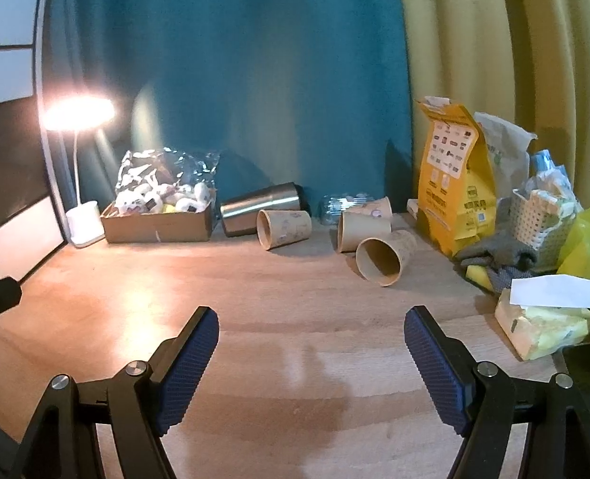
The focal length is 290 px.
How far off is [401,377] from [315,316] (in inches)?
5.36

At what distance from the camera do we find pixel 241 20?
1.481 ft

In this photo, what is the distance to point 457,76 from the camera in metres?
0.46

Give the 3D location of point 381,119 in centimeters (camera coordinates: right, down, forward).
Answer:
(17.8, -25.0, 55.6)

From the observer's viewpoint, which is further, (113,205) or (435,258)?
(113,205)

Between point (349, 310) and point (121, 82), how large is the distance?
63.5cm

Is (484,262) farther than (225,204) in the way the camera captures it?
No

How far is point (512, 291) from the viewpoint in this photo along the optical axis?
10.38 inches

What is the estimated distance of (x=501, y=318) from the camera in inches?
11.13

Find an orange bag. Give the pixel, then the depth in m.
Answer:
[456,185], 0.395 m

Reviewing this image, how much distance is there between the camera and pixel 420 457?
0.587 ft

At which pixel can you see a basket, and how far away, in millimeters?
(539, 219), 325 millimeters

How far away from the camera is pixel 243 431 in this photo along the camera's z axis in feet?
0.73

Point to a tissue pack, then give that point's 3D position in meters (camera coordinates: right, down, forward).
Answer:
(544, 323), at (0.267, 0.095, 0.222)

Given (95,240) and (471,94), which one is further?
(95,240)

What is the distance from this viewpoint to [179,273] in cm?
46.3

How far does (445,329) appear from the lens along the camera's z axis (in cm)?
31.0

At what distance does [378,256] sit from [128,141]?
1.887ft

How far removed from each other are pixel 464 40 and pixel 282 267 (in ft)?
1.89

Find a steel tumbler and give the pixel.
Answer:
[261,207]

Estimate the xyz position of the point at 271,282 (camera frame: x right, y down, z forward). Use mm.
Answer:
(-36, 65, 436)
